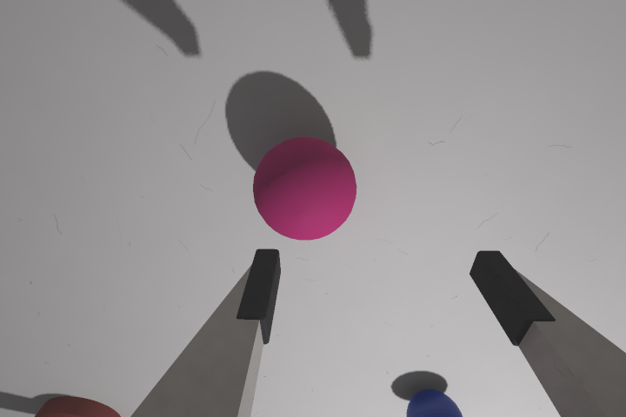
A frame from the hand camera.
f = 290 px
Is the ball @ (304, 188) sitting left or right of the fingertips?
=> Left.
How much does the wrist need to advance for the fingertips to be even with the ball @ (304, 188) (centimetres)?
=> 3.6 centimetres.
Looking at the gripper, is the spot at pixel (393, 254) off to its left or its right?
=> Right.
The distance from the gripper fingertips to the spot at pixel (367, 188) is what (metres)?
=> 0.092 metres.
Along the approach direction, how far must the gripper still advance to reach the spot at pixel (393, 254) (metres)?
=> 0.089 metres.
